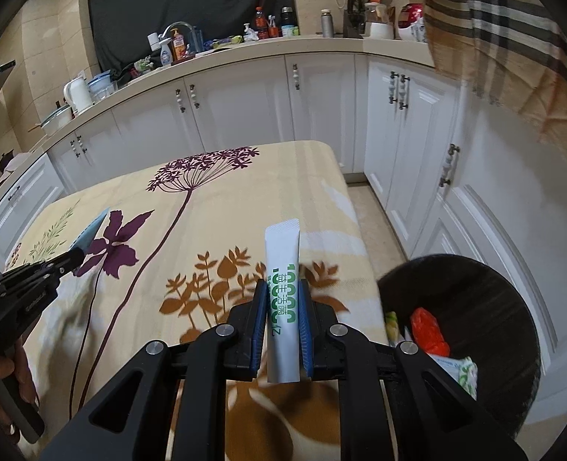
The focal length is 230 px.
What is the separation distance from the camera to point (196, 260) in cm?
18.4

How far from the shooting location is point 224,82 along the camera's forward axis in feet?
2.59

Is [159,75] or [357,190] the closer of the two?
[159,75]

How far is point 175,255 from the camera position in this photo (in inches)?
7.51

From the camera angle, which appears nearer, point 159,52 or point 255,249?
point 255,249

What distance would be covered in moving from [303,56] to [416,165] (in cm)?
61.1

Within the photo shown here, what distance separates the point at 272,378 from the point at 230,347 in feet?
0.14

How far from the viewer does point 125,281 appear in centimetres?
17.5

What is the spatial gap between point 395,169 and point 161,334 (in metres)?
0.86

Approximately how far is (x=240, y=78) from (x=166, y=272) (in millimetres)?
902

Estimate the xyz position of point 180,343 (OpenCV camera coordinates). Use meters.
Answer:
(-0.071, 0.078, 0.133)

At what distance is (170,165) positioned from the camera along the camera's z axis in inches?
12.76

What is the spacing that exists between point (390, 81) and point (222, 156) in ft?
2.08

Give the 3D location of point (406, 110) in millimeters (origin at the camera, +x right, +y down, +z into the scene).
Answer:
(387, -378, 573)

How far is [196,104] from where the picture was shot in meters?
0.85

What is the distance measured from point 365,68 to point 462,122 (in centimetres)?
61.0

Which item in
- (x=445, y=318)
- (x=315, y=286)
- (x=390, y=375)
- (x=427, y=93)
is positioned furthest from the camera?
(x=427, y=93)

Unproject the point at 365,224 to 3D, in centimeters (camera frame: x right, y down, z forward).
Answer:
(38.1, -2.6, 101.1)

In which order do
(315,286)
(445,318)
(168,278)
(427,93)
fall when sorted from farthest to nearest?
(427,93) → (445,318) → (168,278) → (315,286)

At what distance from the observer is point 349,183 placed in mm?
1225

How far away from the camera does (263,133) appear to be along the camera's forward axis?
38.73 inches

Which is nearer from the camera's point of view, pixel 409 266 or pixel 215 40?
pixel 409 266

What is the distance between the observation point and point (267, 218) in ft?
0.68
